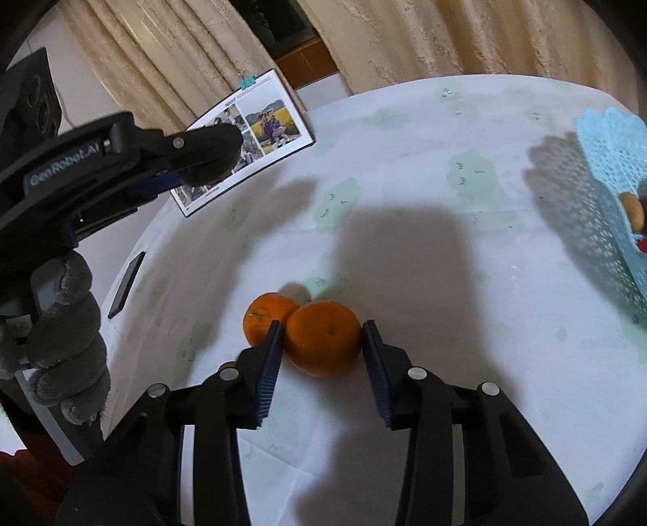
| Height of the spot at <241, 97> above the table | 120 mm |
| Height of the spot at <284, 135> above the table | 31 mm |
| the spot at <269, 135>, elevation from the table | 42 mm |
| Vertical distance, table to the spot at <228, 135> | 109 mm |
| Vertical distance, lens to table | 123 mm |
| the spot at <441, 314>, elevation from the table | 0 mm |
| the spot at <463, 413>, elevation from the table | 31 mm |
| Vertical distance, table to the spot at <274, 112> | 69 mm |
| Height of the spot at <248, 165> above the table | 16 mm |
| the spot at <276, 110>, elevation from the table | 71 mm |
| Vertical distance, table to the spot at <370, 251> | 0 mm |
